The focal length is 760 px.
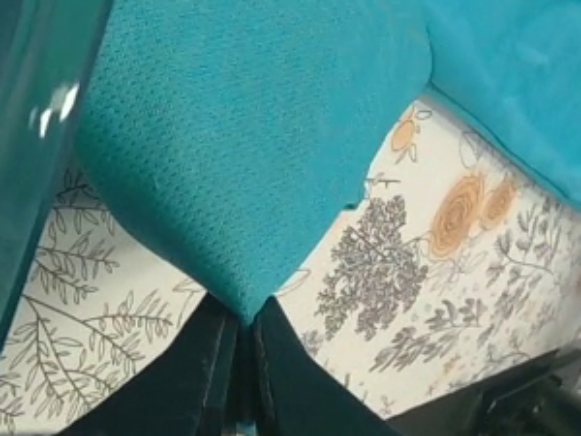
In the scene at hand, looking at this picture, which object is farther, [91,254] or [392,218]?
[392,218]

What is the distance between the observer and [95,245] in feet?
0.591

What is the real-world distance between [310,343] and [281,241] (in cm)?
13.8

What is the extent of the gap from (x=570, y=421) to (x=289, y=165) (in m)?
0.447

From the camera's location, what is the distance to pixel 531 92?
33.4cm

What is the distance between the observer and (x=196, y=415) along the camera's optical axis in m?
0.083

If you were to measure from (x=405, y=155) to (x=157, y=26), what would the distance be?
158 mm

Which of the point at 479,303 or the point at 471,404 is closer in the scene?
the point at 479,303

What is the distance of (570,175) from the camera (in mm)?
399

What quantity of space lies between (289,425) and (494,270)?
13.18 inches

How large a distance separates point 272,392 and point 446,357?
0.324 meters

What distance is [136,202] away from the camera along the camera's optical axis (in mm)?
135

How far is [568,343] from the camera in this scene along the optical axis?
598 millimetres

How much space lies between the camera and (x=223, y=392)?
0.091 meters

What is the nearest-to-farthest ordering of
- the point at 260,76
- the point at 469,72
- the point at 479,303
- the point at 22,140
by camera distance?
the point at 22,140 → the point at 260,76 → the point at 469,72 → the point at 479,303

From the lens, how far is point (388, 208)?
28.2 centimetres

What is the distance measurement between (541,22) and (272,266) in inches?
8.50

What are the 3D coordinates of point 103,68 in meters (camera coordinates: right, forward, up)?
(-0.032, 0.127, 0.025)

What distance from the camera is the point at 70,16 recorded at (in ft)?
0.391

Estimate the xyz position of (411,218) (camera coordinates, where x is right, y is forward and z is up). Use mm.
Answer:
(47, 301, 0)

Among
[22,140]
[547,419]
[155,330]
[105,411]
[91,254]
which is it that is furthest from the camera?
[547,419]

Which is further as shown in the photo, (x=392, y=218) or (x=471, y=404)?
(x=471, y=404)

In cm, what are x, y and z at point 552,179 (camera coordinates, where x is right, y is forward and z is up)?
(13.0, 38.6, 1.9)
